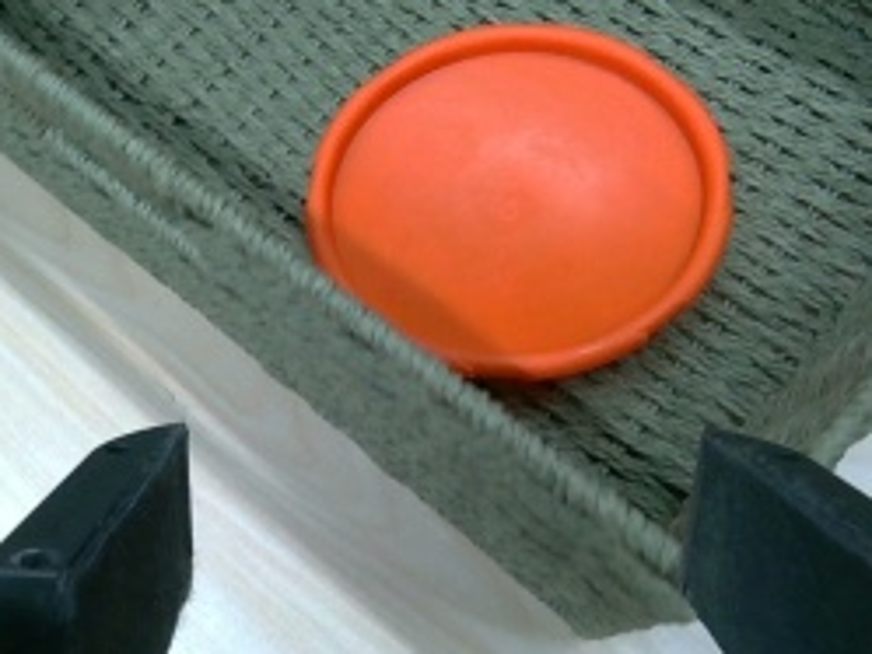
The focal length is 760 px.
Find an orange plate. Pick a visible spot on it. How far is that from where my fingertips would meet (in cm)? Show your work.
Where the fingertips would meet: pixel (423, 460), depth: about 11.2 cm
Orange plate: pixel (520, 194), depth: about 27.6 cm
Ahead = object depth - fingertip depth = 27.6 - 11.2 = 16.4 cm
Right of the fingertips: about 4.8 cm
Down from the fingertips: about -8.7 cm
Total distance = sqrt(ahead^2 + right^2 + down^2) = sqrt(16.4^2 + 4.8^2 + (-8.7)^2) = 19.2 cm
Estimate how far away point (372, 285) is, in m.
0.273
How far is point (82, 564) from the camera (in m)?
0.068
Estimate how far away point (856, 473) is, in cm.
25.1
